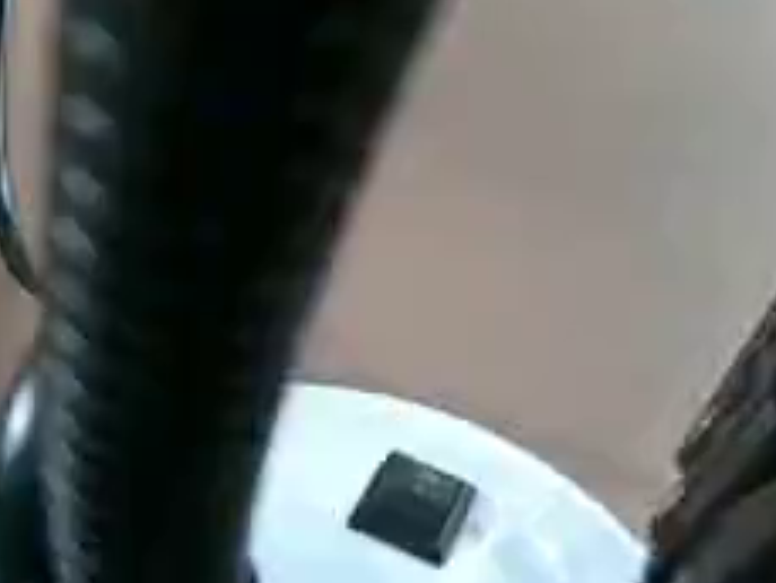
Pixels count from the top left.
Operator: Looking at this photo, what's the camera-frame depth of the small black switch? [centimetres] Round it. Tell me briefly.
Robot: It's 22 cm away.
